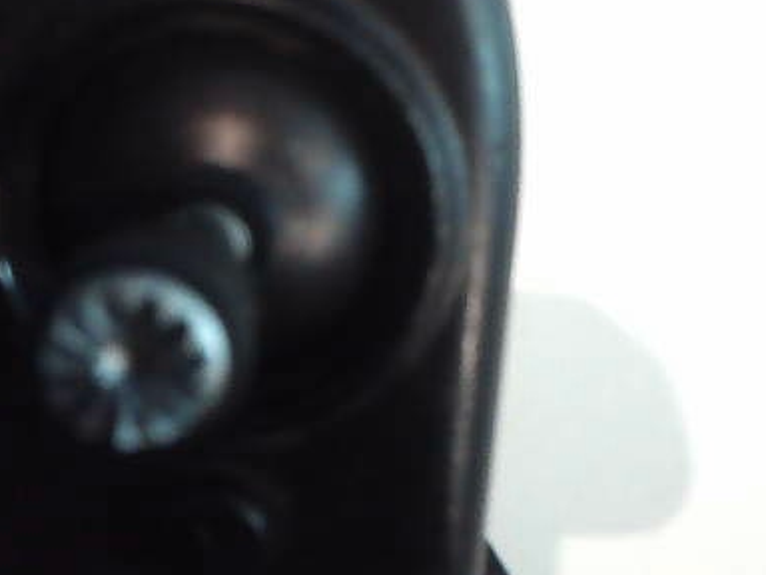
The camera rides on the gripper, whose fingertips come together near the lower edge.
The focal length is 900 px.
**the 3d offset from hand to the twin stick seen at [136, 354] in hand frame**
0.004 meters to the left, 0.043 meters up and 0.018 meters back.

